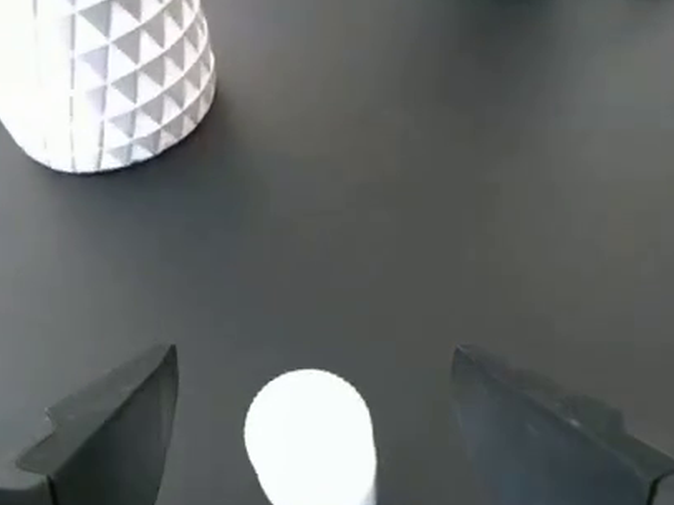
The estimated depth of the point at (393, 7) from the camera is 37.0 centimeters.
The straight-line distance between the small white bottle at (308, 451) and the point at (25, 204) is 23.3 centimeters.
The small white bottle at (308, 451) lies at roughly 12.7 centimeters from the camera.
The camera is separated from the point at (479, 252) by 23.6 centimeters.
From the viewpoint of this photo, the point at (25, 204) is 27.6 centimeters away.
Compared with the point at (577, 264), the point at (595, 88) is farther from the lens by 7.0 centimeters.
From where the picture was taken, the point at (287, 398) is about 13.4 centimeters away.
